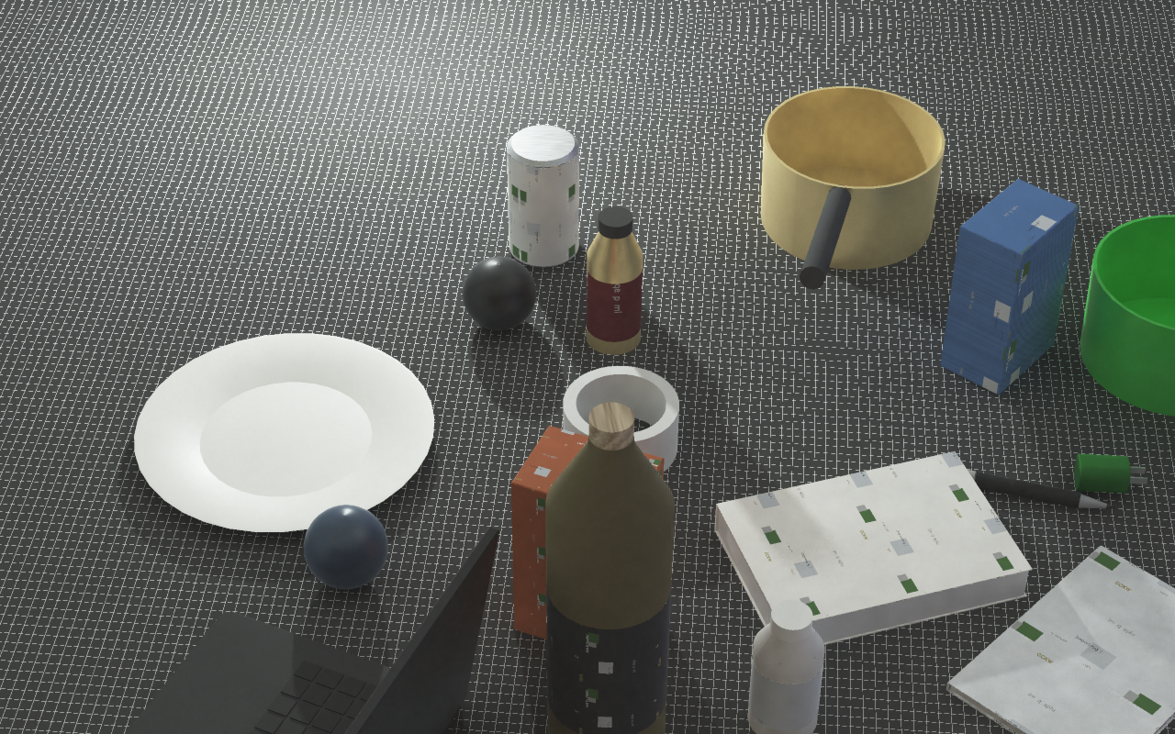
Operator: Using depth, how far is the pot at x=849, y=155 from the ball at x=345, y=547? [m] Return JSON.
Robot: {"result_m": 0.74}
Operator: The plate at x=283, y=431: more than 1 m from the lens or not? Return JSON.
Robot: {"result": true}
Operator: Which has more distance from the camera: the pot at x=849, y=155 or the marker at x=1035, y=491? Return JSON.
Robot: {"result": "pot"}
